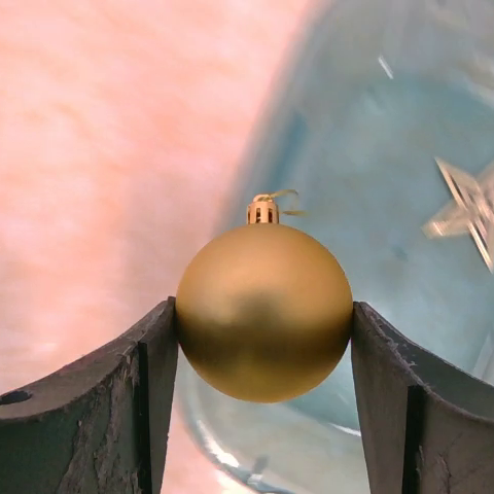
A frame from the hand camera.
Q1. To slide the gold filigree star away from the gold bauble, which way do I push it, right or left, from the camera's view?
A1. Right

Q2. Were the gold bauble swapped with the gold filigree star, would the gold bauble move toward the left side of the frame?
A2. No

Q3. Is it false that the gold bauble is closer to the camera than the gold filigree star?
A3. No

Q4. If an ultrasonic sensor beside the lens pinged both, which echo would return last: the gold bauble or the gold filigree star?
A4. The gold filigree star

